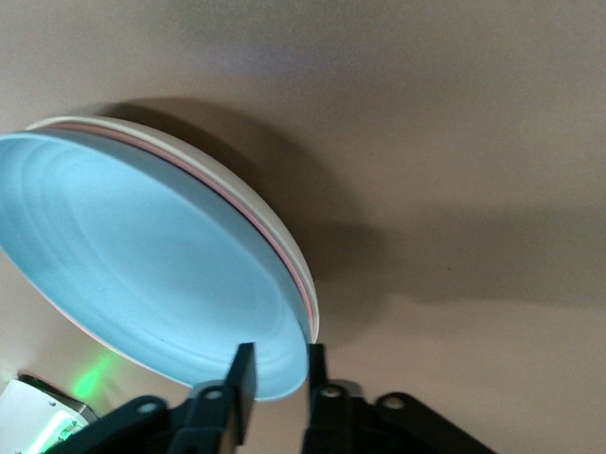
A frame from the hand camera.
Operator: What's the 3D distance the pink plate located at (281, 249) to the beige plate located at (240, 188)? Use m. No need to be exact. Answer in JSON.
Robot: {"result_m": 0.03}
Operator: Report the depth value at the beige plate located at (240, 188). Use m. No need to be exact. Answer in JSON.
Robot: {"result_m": 0.15}
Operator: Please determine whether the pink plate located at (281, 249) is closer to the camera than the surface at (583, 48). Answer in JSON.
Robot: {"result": false}
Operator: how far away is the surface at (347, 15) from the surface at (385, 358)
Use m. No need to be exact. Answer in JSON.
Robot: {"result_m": 0.20}
